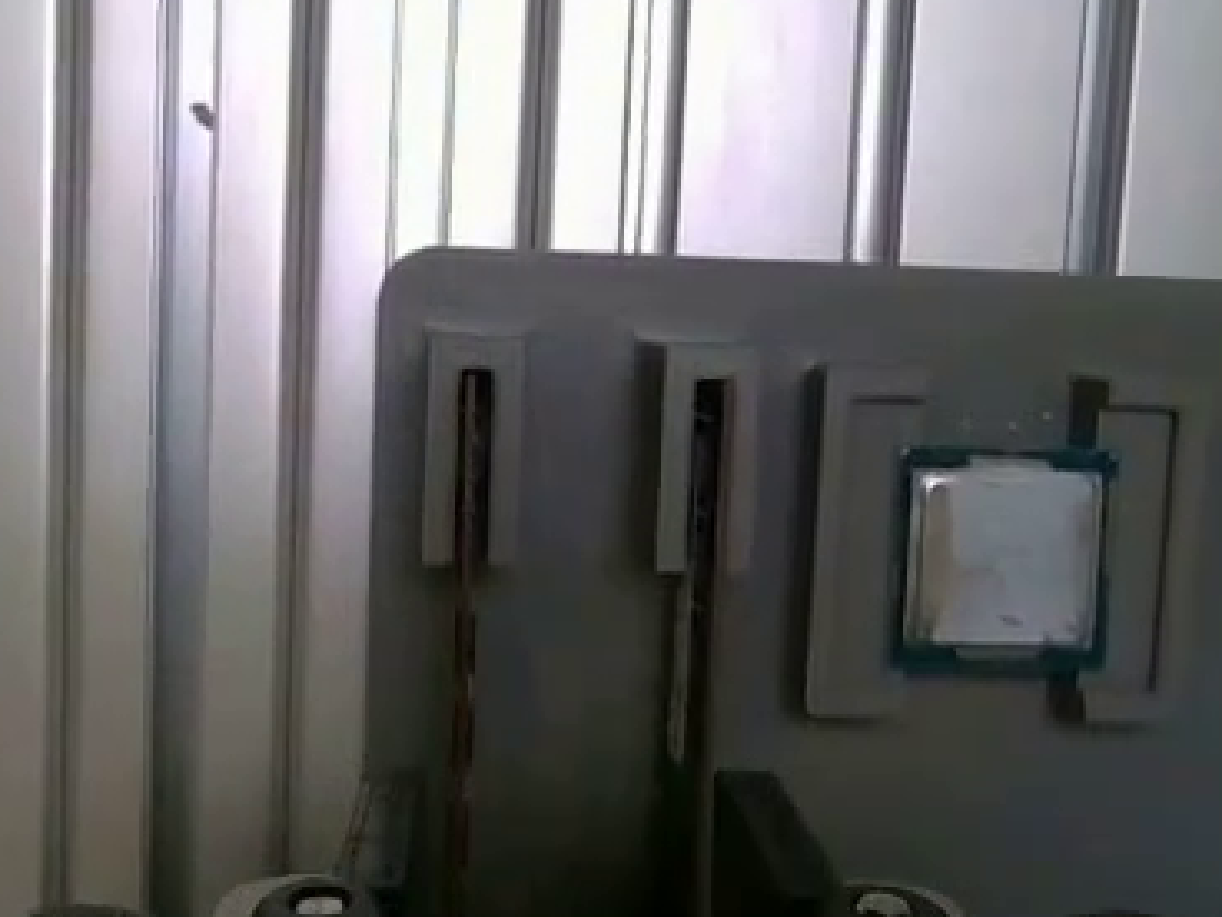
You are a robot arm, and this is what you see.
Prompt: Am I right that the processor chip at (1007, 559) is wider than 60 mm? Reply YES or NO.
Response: NO

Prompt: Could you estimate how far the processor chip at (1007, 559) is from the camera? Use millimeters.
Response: Close to 214 mm.

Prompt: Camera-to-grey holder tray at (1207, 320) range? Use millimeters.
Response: About 223 mm from the camera.

